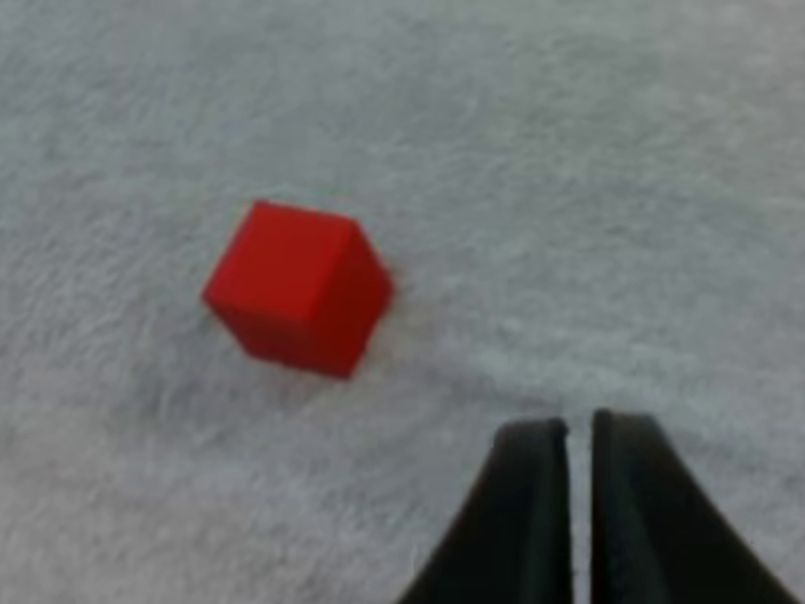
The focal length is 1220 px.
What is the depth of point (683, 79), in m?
0.418
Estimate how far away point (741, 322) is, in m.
0.352
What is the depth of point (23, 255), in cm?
44.0
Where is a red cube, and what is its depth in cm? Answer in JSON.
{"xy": [300, 283], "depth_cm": 35.0}
